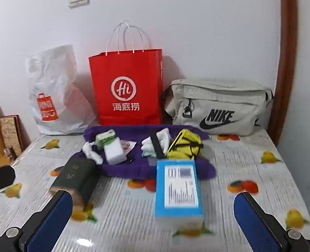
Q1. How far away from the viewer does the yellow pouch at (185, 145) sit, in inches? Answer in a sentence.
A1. Relative to the camera, the yellow pouch at (185, 145) sits at a depth of 19.9 inches.

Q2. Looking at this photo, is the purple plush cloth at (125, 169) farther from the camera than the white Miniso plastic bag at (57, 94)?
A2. no

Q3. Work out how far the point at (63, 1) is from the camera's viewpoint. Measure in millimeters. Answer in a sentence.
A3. The point at (63, 1) sits 589 millimeters from the camera.

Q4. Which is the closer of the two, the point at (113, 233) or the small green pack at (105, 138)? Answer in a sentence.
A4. Checking the point at (113, 233) against the small green pack at (105, 138), the one with less depth is the point at (113, 233).

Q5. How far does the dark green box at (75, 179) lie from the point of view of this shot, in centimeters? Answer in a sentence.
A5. The dark green box at (75, 179) sits 38.8 centimeters from the camera.

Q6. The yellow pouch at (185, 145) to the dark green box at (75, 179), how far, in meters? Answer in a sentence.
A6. The real-world distance between the yellow pouch at (185, 145) and the dark green box at (75, 179) is approximately 0.292 meters.

